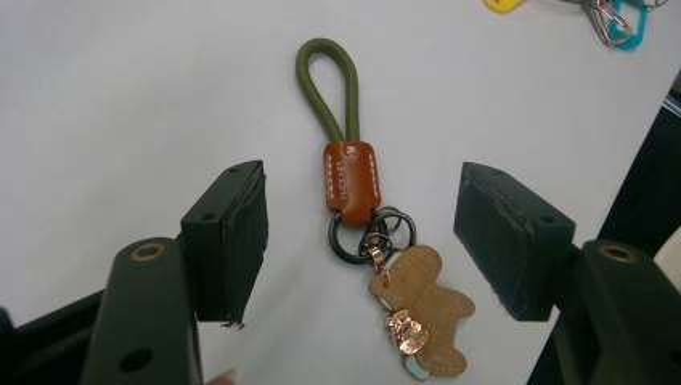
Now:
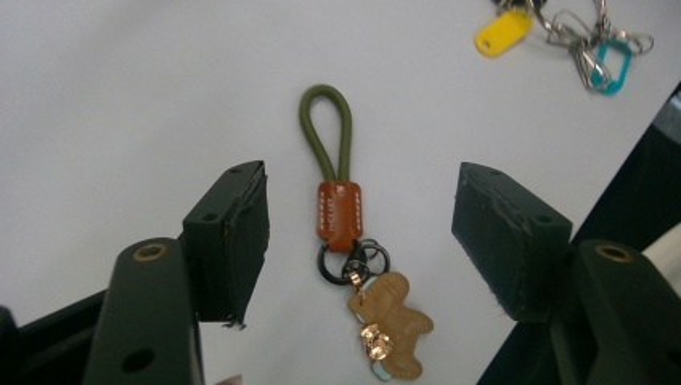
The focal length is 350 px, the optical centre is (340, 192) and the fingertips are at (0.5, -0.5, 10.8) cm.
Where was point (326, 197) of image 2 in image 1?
[334, 160]
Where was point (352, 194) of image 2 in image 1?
[365, 156]
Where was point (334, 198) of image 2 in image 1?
[345, 160]
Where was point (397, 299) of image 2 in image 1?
[428, 277]
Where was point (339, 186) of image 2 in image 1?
[350, 147]
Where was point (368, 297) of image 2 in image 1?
[394, 277]
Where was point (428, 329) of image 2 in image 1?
[468, 312]
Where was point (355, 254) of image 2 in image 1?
[374, 226]
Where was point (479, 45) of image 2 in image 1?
[488, 1]
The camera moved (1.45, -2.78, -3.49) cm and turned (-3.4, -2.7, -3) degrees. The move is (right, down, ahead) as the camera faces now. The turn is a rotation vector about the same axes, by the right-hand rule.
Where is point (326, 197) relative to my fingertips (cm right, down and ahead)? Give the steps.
Same point in image 1: (334, 160)
Lens distortion: small
Corrected for the turn = (334, 160) rotated by (3.4, 2.7, 3) degrees = (353, 139)
Parallax in y = 139 - 197 = -58 px
Pixels from centre = 139 - 192 = -53 px
Depth = (focal length × move down - pixels from centre × move ahead) / parallax = (350 × (-2.78) - (-53) × (-3.49)) / (-58) = (-973 - 184.97) / (-58) = -1157.97 / (-58) = 20.0 cm
Right of the camera = (x - centre x) × depth / focal length = (326 - 340) × 20.0 / 350 = -0.8 cm
Down from the camera = (y - centre y) × depth / focal length = (197 - 192) × 20.0 / 350 = 0.3 cm
Offset = (right, down, depth) - fingertips = (-0.8, 0.3, 20.0) - (0.5, -0.5, 10.8) = (-1.3, 0.8, 9.2) cm
If I closed now, would that point be between the fingertips? no
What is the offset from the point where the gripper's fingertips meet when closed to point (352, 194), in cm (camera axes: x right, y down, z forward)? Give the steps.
Same point in image 1: (365, 156)
Lens distortion: small
Corrected for the turn = (365, 156) rotated by (3.4, 2.7, 3) degrees = (384, 136)
Parallax in y = 136 - 194 = -58 px
Pixels from centre = 136 - 192 = -56 px
Depth = (focal length × move down - pixels from centre × move ahead) / parallax = (350 × (-2.78) - (-56) × (-3.49)) / (-58) = (-973 - 195.44) / (-58) = -1168.44 / (-58) = 20.1 cm
Right of the camera = (x - centre x) × depth / focal length = (352 - 340) × 20.1 / 350 = 0.7 cm
Down from the camera = (y - centre y) × depth / focal length = (194 - 192) × 20.1 / 350 = 0.1 cm
Offset = (right, down, depth) - fingertips = (0.7, 0.1, 20.1) - (0.5, -0.5, 10.8) = (0.2, 0.6, 9.3) cm
If I closed now, would that point be between the fingertips? no
